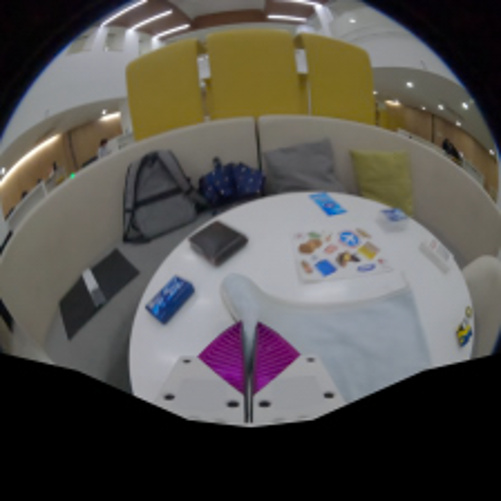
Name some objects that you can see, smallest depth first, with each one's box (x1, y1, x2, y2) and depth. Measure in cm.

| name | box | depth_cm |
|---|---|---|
| blue tissue pack | [145, 275, 195, 324] | 33.8 |
| sticker sheet | [293, 228, 391, 282] | 40.0 |
| black wallet | [190, 221, 248, 266] | 42.5 |
| blue card | [309, 192, 347, 217] | 56.6 |
| yellow pillow | [351, 150, 414, 217] | 88.3 |
| gray backpack | [123, 150, 204, 242] | 91.4 |
| gray pillow | [264, 139, 347, 192] | 97.3 |

